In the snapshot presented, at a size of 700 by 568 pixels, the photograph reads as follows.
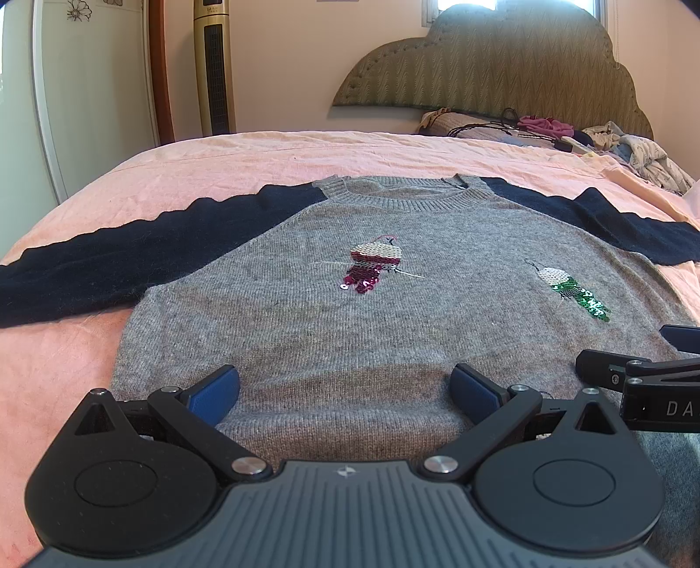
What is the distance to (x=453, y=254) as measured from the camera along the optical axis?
8.77 inches

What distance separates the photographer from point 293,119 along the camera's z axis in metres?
1.189

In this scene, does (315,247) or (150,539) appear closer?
(150,539)

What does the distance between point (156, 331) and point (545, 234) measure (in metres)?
0.311

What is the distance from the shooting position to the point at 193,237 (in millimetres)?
227

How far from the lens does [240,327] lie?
0.529ft

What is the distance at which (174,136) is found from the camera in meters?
1.167

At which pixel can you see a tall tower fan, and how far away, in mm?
(215,66), 851 mm

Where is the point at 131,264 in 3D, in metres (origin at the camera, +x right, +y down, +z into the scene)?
(-0.151, -0.018, 0.195)

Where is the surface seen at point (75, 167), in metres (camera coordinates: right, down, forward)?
(-0.725, -0.335, 0.610)

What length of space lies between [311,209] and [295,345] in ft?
0.474

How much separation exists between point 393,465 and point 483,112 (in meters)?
1.505

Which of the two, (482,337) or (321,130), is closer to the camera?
(482,337)

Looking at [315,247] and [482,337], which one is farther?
[315,247]

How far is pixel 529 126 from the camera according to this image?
1.111m

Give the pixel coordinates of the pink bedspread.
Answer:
(306,153)

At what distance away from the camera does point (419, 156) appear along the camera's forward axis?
42.3 cm

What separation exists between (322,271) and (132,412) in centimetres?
14.6

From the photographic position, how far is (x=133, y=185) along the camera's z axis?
1.156ft

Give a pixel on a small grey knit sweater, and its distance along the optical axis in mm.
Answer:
(350,315), 170 mm
